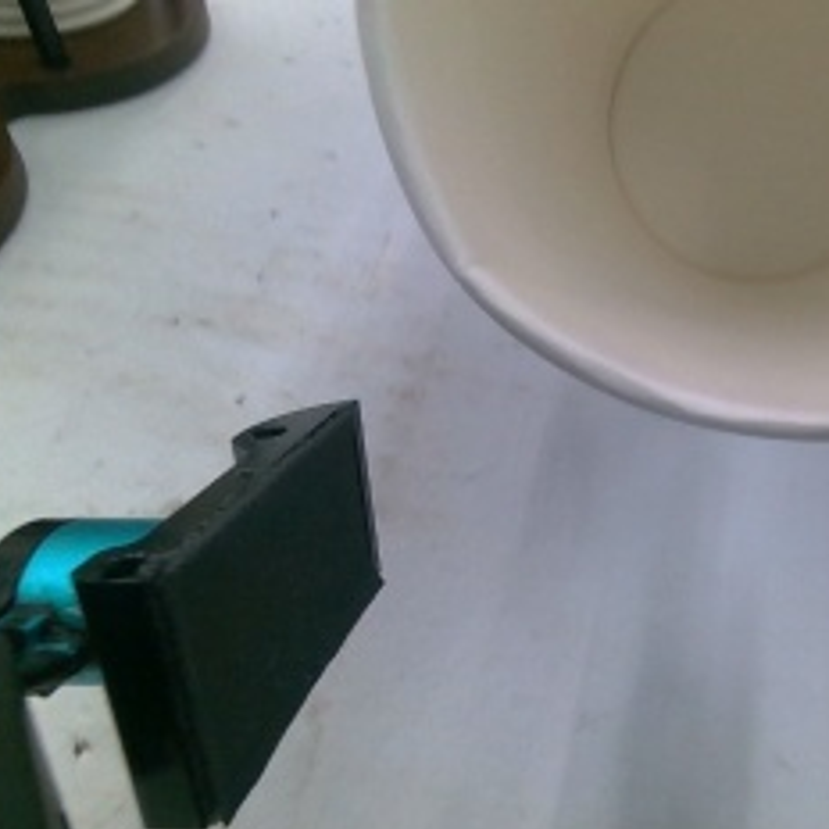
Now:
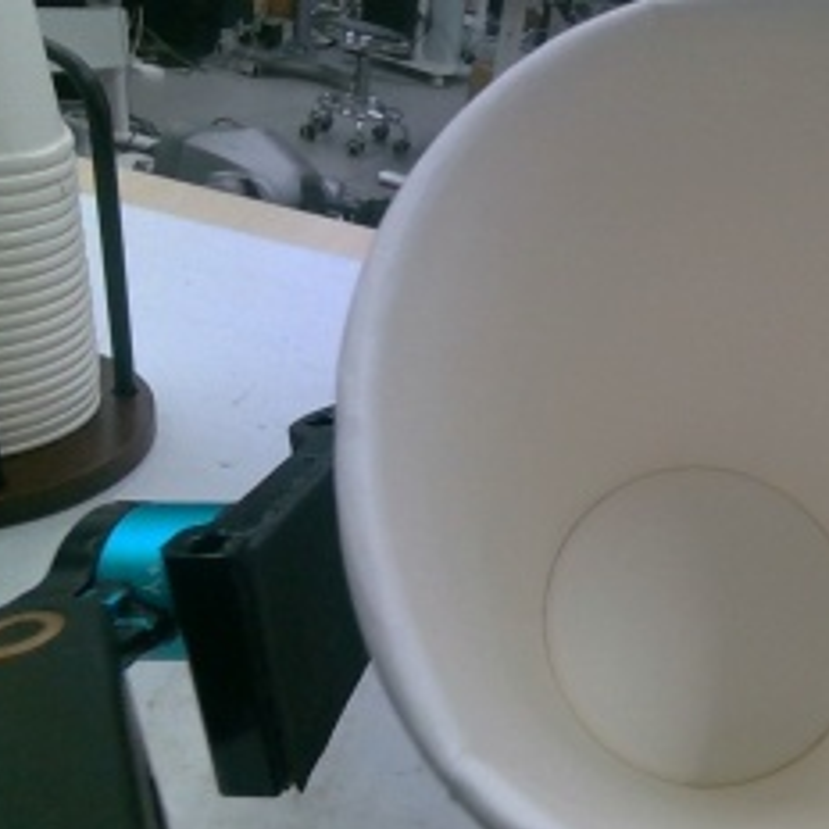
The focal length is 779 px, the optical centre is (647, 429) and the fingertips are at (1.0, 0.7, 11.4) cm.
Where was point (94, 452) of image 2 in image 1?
[149, 36]
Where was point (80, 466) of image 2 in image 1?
[138, 49]
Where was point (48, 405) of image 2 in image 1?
out of view
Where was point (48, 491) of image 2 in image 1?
[111, 74]
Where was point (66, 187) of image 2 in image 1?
out of view
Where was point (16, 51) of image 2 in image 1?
out of view
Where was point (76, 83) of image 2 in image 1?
out of view
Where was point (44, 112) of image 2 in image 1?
out of view
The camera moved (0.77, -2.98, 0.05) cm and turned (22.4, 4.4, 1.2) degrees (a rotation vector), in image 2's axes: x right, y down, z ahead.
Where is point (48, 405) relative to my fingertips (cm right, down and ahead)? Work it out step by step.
Match in image 1: out of view, so can't triangulate
Depth by eye ≈ 25.2 cm
Right of the camera ≈ -19.6 cm
Down from the camera ≈ -0.8 cm
Offset = (right, down, depth) - fingertips = (-19.6, -0.8, 25.2) - (1.0, 0.7, 11.4) = (-20.6, -1.5, 13.8) cm
Would the fingertips close on that exact spot? no
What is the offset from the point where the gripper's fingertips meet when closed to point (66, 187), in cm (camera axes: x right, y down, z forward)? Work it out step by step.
Match in image 1: out of view, so can't triangulate
Depth by eye ≈ 23.9 cm
Right of the camera ≈ -18.1 cm
Down from the camera ≈ -7.5 cm
Offset = (right, down, depth) - fingertips = (-18.1, -7.5, 23.9) - (1.0, 0.7, 11.4) = (-19.1, -8.2, 12.5) cm
Would the fingertips close on that exact spot? no
